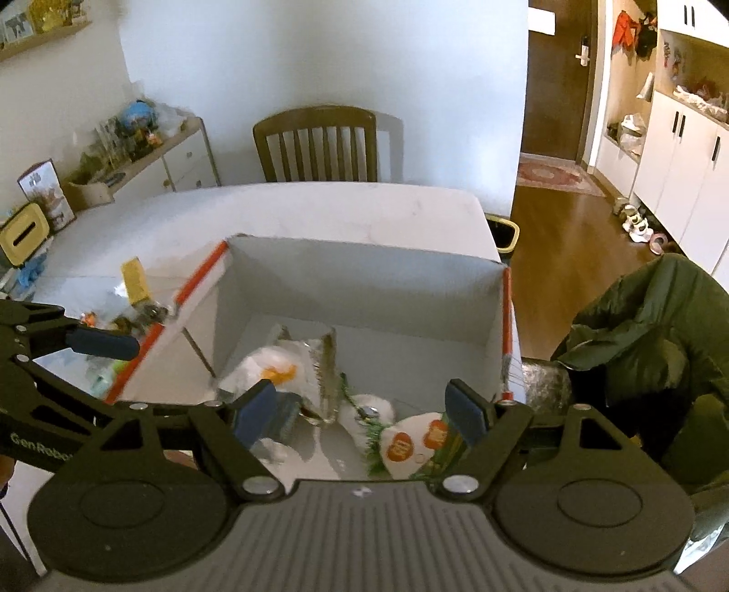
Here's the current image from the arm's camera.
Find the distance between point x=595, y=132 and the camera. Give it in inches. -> 77.5in, roughly.
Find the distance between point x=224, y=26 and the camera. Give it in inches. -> 33.5in, roughly.
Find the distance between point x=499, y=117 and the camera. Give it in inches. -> 39.8in, roughly.
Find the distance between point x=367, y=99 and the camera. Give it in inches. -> 41.3in, roughly.
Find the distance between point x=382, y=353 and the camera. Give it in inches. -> 13.1in, roughly.
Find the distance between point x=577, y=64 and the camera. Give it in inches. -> 68.2in, roughly.
